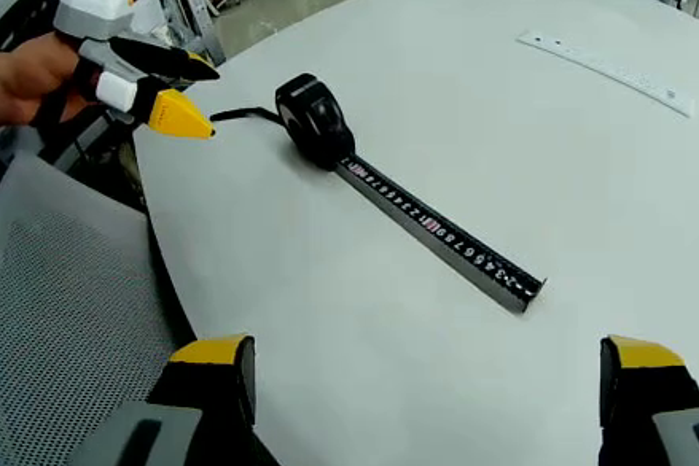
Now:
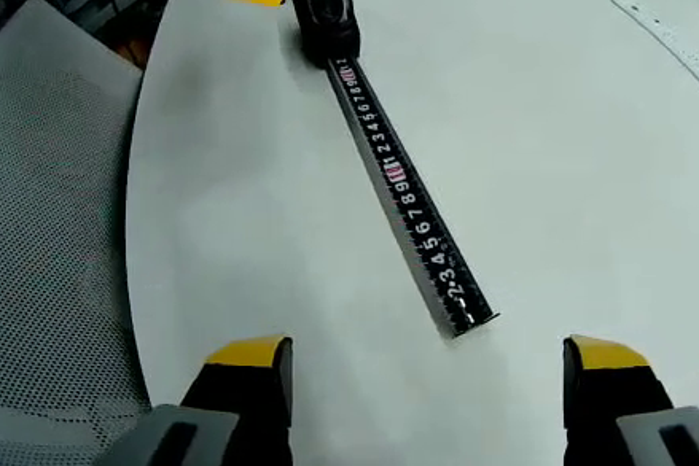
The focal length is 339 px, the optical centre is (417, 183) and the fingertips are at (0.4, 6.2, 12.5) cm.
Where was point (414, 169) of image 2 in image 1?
[444, 218]
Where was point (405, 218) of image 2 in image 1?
[455, 250]
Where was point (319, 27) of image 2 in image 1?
[321, 138]
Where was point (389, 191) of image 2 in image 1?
[435, 238]
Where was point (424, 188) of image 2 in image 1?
[457, 227]
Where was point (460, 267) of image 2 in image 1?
[507, 265]
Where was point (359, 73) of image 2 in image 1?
[365, 166]
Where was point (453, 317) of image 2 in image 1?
[518, 296]
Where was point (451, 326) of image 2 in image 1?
[520, 303]
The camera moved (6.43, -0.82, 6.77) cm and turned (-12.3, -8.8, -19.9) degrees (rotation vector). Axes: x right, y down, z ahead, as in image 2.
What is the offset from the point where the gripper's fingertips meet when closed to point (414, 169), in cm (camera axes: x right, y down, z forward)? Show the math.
Match in image 1: (444, 218)
Lens distortion: small
Corrected for the turn = (444, 218) rotated by (12.3, 8.8, 19.9) degrees = (495, 163)
Shift in x = 495 - 414 = 81 px
Pixels from centre = 495 - 417 = 78 px
Depth = (focal length × move right - pixels from centre × move ahead) / shift = (339 × 6.43 - 78 × 6.77) / 81 = (2179.77 - 528.06) / 81 = 1651.71 / 81 = 20.4 cm
Right of the camera = (x - centre x) × depth / focal length = (414 - 417) × 20.4 / 339 = -0.2 cm
Down from the camera = (y - centre y) × depth / focal length = (169 - 183) × 20.4 / 339 = -0.8 cm
From the fingertips = (right, down, depth) - fingertips = (-0.2, -0.8, 20.4) - (0.4, 6.2, 12.5) = (-0.6, -7.0, 7.9) cm
Is that point where the fingertips would close? no
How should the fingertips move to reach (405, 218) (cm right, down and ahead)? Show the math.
Match in image 1: (455, 250)
Lens distortion: small
Corrected for the turn = (455, 250) rotated by (12.3, 8.8, 19.9) degrees = (494, 196)
Shift in x = 494 - 405 = 89 px
Pixels from centre = 494 - 417 = 77 px
Depth = (focal length × move right - pixels from centre × move ahead) / shift = (339 × 6.43 - 77 × 6.77) / 89 = (2179.77 - 521.29) / 89 = 1658.48 / 89 = 18.6 cm
Right of the camera = (x - centre x) × depth / focal length = (405 - 417) × 18.6 / 339 = -0.7 cm
Down from the camera = (y - centre y) × depth / focal length = (218 - 183) × 18.6 / 339 = 1.9 cm
From the fingertips = (right, down, depth) - fingertips = (-0.7, 1.9, 18.6) - (0.4, 6.2, 12.5) = (-1.1, -4.3, 6.1) cm
Is that point where the fingertips would close? no
